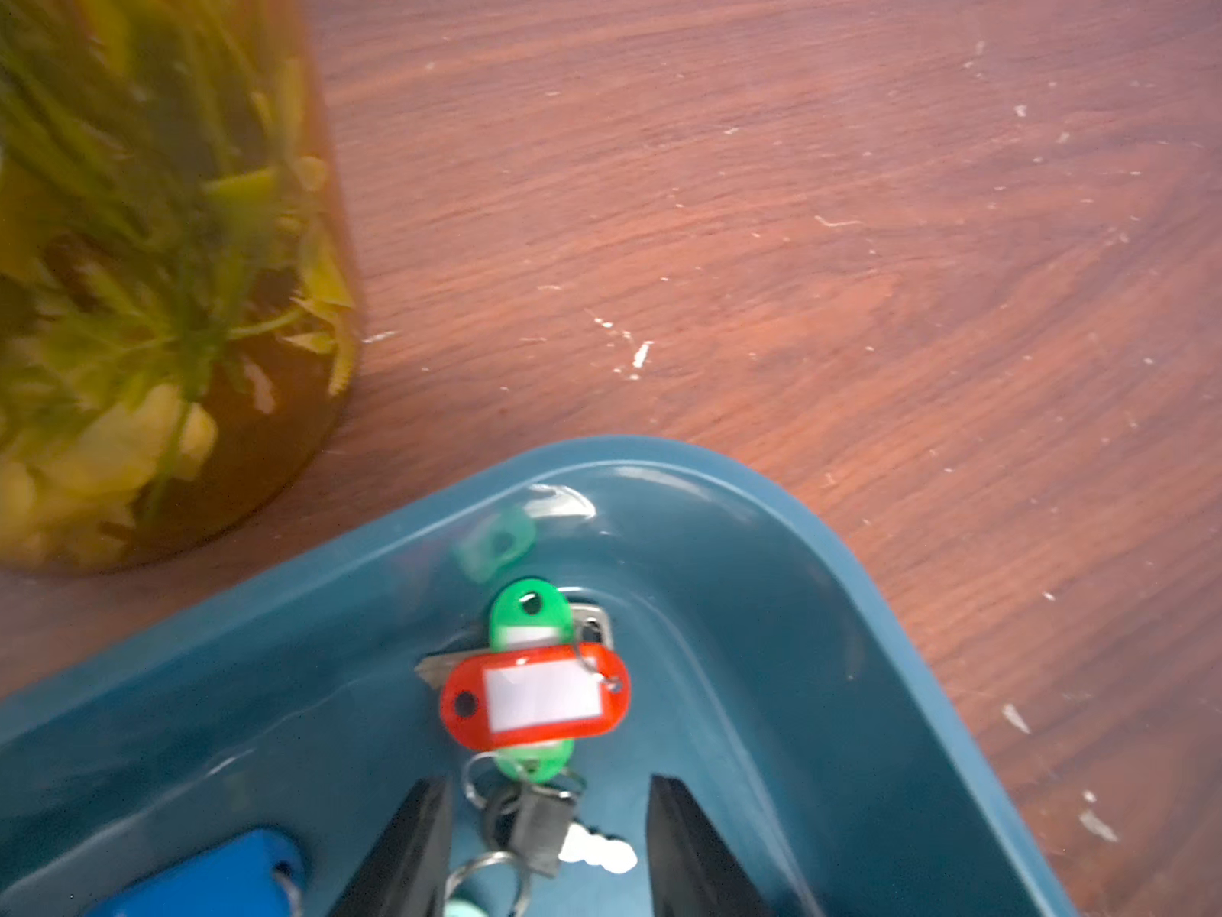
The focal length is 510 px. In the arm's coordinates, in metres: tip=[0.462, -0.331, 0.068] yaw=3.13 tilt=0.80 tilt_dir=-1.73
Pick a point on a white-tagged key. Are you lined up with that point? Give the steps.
White-tagged key: pixel (591, 848)
Where the gripper would land if it went straight down: (520, 755)
Error right in the image ≈ 0.019 m
Error up in the image ≈ -0.023 m
Image right, in the arm's axes = (cos(yaw), sin(yaw)) = (cos(3.13), sin(3.13)) = (-1.000, 0.012)
Image up, in the arm's axes = (-sin(yaw), cos(yaw)) = (-0.012, -1.000)
Move = error right * image right + error up * image up = 0.019 * (-1.000, 0.012) + (-0.023) * (-0.012, -1.000) = (-0.019, 0.023) m
Goal = tip + move = (0.462, -0.331) + (-0.019, 0.023) = (0.443, -0.308) m
Length of the move = sqrt((-0.019)^2 + 0.023^2) = 0.030 m
Lined up (within 0.02 m)? 0.030 >= 0.02, so no
